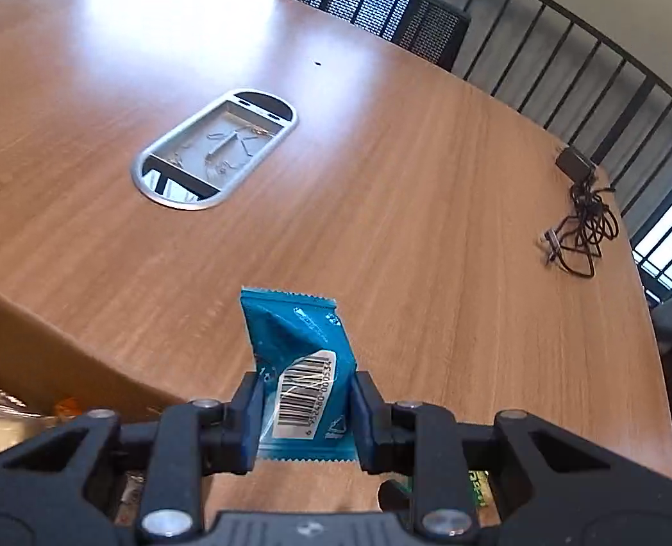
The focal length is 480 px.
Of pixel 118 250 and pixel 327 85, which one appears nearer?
pixel 118 250

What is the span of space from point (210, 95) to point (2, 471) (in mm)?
511

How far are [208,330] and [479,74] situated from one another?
5.262 feet

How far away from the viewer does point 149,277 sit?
0.32m

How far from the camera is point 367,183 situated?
49.7 centimetres

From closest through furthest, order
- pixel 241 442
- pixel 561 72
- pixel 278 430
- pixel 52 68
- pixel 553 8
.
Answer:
pixel 241 442, pixel 278 430, pixel 52 68, pixel 553 8, pixel 561 72

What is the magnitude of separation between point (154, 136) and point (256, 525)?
42.9cm

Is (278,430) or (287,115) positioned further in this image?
(287,115)

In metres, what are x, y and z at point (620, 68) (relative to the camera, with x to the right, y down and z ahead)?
(1.018, -0.715, 1.369)

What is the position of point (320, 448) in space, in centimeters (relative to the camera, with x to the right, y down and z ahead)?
(-0.4, 5.3, 13.7)

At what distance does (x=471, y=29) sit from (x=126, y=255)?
5.176 feet

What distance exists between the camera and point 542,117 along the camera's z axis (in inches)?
62.67

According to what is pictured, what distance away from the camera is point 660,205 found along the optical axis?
159.6 cm

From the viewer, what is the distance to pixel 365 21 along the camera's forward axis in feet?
3.29

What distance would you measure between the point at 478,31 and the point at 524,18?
177mm

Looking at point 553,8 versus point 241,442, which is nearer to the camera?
point 241,442

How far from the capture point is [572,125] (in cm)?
156.1

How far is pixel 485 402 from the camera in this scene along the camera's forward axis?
14.05 inches

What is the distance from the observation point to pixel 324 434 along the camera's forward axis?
13.7cm

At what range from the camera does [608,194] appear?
812 mm

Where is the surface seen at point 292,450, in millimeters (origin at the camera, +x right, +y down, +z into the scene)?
(-13, 53, 136)

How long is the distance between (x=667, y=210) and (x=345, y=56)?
1.60m

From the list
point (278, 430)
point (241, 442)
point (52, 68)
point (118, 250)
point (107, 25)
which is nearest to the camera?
point (241, 442)
